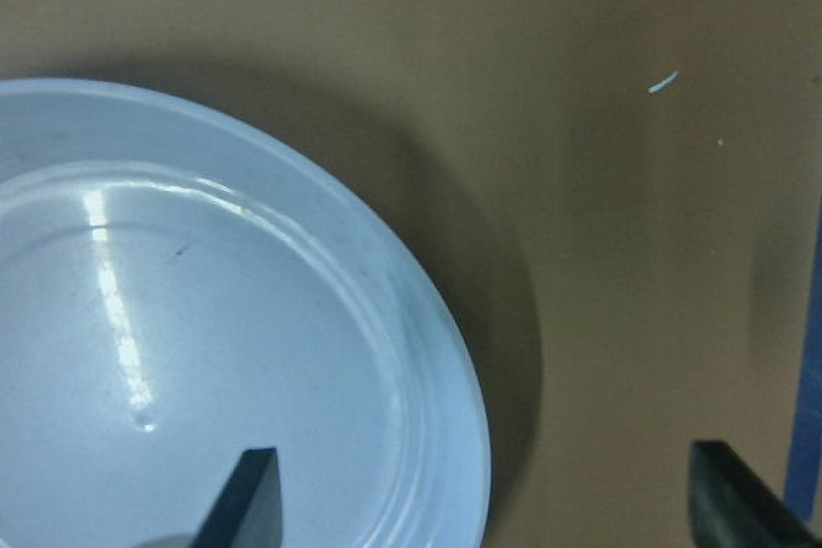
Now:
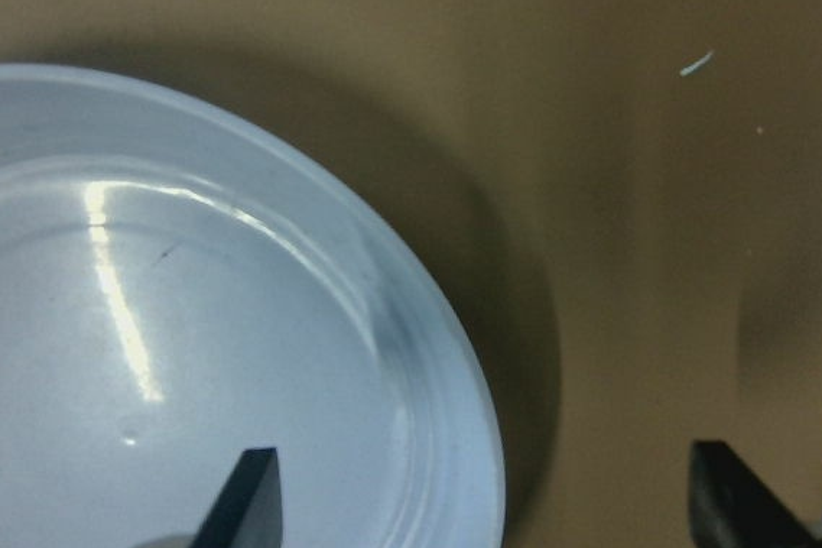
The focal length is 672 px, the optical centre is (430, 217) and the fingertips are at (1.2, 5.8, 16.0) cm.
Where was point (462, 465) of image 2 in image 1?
[451, 446]
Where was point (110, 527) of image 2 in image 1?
[123, 506]
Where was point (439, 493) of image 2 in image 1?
[430, 474]
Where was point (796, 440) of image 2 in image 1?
[757, 425]
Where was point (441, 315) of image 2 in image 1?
[433, 309]
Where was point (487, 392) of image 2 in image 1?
[475, 378]
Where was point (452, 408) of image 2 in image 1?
[443, 394]
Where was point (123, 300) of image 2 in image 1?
[139, 294]
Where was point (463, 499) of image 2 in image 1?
[452, 478]
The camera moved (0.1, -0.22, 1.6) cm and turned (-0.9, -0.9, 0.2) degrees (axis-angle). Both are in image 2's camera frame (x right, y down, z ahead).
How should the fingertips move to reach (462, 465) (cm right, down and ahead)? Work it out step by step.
Same point in image 1: (451, 446)
Lens distortion: small
Without the rotation = (451, 446) rotated by (0.9, 0.9, -0.2) degrees = (462, 434)
Shift in y = 434 - 465 = -31 px
Pixels from centre = 434 - 217 = 217 px
Depth = (focal length * move down - pixels from centre * move ahead) / shift = (672 * (-0.22) - 217 * 1.6) / (-31) = (-147.84 - 347.2) / (-31) = -495.04 / (-31) = 16.0 cm
Right of the camera = (x - centre x) * depth / focal length = (462 - 430) * 16.0 / 672 = 0.8 cm
Down from the camera = (y - centre y) * depth / focal length = (465 - 217) * 16.0 / 672 = 5.9 cm
From the fingertips = (right, down, depth) - fingertips = (0.8, 5.9, 16.0) - (1.2, 5.8, 16.0) = (-0.4, 0.1, 0.0) cm
Between the fingers? yes
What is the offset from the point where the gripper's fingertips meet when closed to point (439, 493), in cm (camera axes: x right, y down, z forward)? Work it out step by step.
Same point in image 1: (430, 474)
Lens distortion: small
Without the rotation = (430, 474) rotated by (0.9, 0.9, -0.2) degrees = (441, 462)
Shift in y = 462 - 493 = -31 px
Pixels from centre = 462 - 217 = 245 px
Depth = (focal length * move down - pixels from centre * move ahead) / shift = (672 * (-0.22) - 245 * 1.6) / (-31) = (-147.84 - 392) / (-31) = -539.84 / (-31) = 17.4 cm
Right of the camera = (x - centre x) * depth / focal length = (439 - 430) * 17.4 / 672 = 0.2 cm
Down from the camera = (y - centre y) * depth / focal length = (493 - 217) * 17.4 / 672 = 7.1 cm
From the fingertips = (right, down, depth) - fingertips = (0.2, 7.1, 17.4) - (1.2, 5.8, 16.0) = (-1.0, 1.3, 1.4) cm
Between the fingers? maybe
